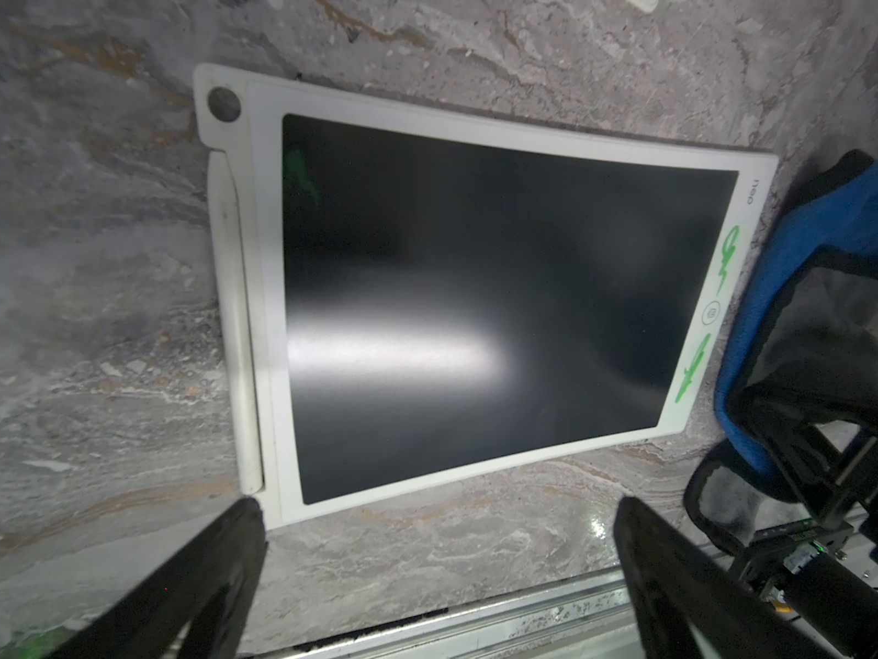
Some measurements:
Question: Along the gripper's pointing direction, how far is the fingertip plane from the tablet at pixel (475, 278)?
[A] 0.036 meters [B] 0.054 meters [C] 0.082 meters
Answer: C

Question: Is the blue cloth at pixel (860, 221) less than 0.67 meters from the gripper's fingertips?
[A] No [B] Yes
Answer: B

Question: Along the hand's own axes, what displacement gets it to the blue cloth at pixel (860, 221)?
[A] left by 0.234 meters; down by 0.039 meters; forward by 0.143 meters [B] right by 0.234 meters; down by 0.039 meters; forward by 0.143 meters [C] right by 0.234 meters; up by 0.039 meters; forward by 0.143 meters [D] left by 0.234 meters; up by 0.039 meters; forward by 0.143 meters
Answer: C

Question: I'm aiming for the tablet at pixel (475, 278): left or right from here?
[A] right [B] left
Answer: A

